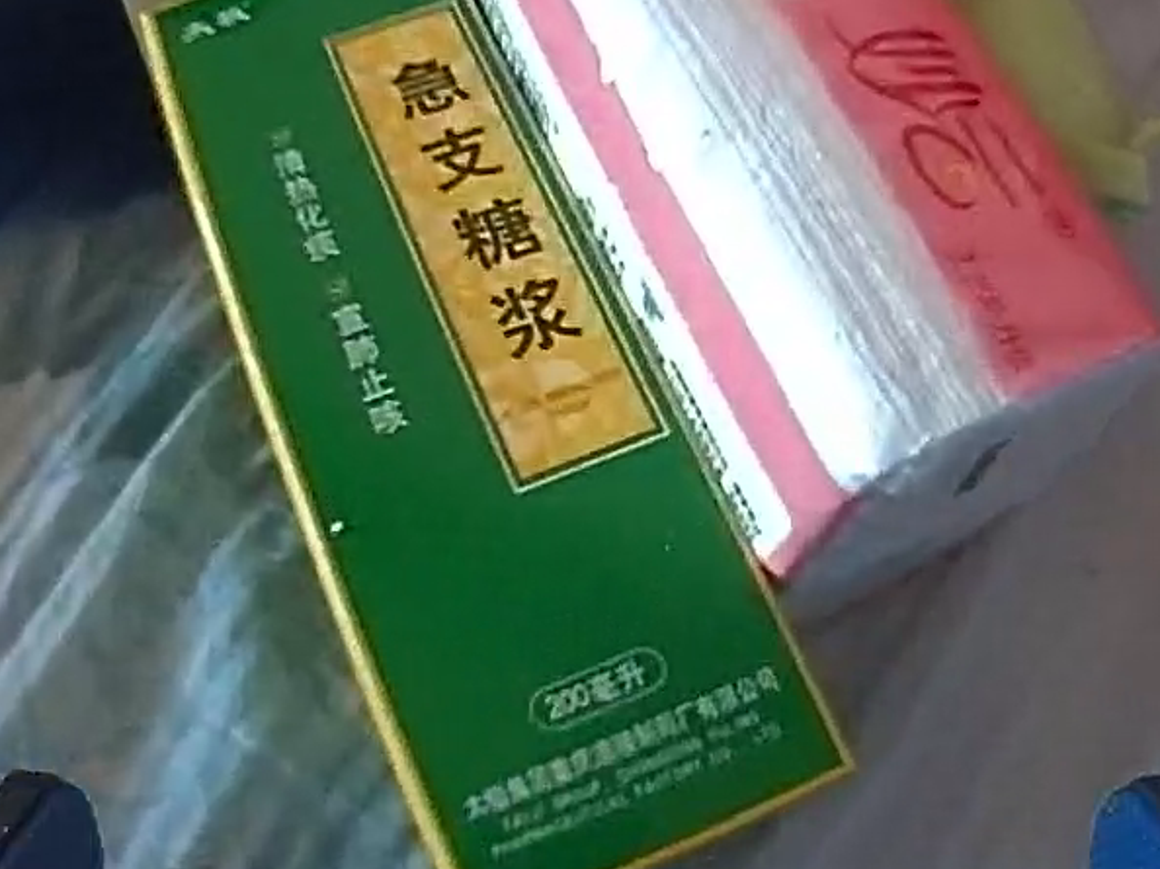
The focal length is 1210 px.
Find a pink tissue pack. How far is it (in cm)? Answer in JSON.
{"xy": [897, 319], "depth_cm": 12.7}
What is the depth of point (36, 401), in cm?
20.0
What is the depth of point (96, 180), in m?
0.218
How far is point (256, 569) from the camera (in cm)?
19.0
